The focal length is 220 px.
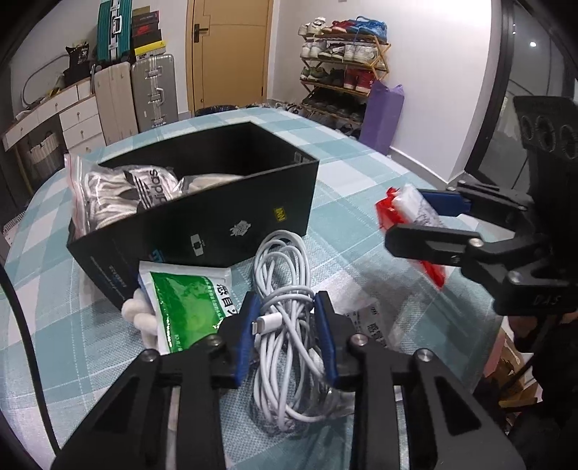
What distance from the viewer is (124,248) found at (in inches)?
4.11

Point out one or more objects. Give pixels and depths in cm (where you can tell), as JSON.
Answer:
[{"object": "coiled white cable", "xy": [285, 285]}, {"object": "flat clear packet", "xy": [375, 325]}, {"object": "black box", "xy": [217, 224], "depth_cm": 13.7}]

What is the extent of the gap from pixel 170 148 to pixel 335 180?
0.203 m

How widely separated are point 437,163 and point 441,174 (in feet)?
0.263

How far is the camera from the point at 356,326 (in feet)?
0.467

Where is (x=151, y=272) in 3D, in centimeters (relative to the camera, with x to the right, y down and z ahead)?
(-8.3, 2.0, 11.6)

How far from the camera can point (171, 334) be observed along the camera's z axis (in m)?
0.093

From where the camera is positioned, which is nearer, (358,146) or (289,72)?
(358,146)

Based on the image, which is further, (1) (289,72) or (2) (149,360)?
(1) (289,72)

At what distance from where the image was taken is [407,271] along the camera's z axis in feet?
0.599

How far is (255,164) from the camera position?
0.748ft

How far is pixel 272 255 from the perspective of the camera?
0.505 ft

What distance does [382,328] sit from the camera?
0.143 metres

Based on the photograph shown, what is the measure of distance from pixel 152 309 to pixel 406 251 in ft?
0.479

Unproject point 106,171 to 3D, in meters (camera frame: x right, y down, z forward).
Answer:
(-0.141, -0.054, 0.124)

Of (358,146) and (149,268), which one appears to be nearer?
(149,268)

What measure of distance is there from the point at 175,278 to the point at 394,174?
0.339m

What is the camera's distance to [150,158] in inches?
6.96
